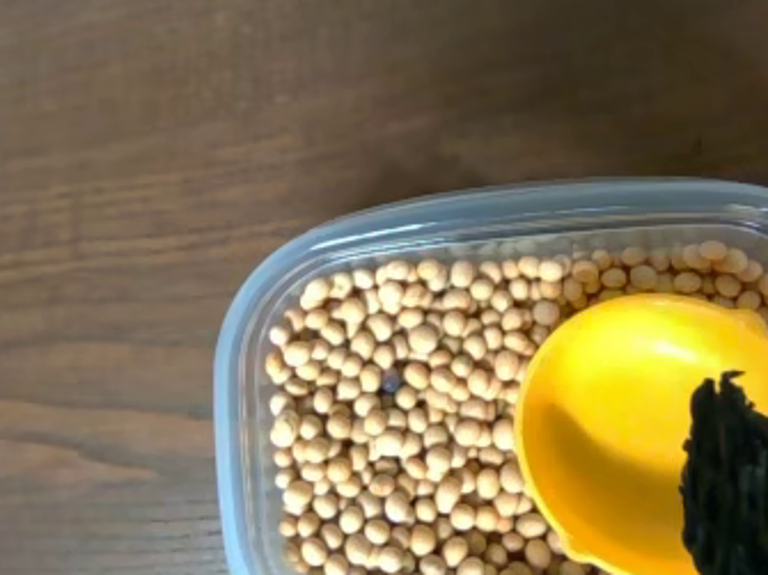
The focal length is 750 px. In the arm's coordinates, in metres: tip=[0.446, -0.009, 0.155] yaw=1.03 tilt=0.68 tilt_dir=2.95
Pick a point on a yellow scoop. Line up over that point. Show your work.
Yellow scoop: at (627, 358)
Spot straight below the gripper: (400, 437)
Offset right in the picture ≈ 0.055 m
Offset up in the picture ≈ 0.020 m
Picture right, in the arm's axes = (cos(yaw), sin(yaw)) = (cos(1.03), sin(1.03)) = (0.515, 0.857)
Picture up, in the arm's axes = (-sin(yaw), cos(yaw)) = (-0.857, 0.515)
Move = offset right · picture right + offset up · picture up = 0.055 · (0.515, 0.857) + 0.020 · (-0.857, 0.515) = (0.011, 0.057) m
Goal = tip + move = (0.446, -0.009) + (0.011, 0.057) = (0.457, 0.048) m
Length of the move = √(0.011² + 0.057²) = 0.058 m
Lined up already (within 0.02 m)? 0.058 ≥ 0.02, so no
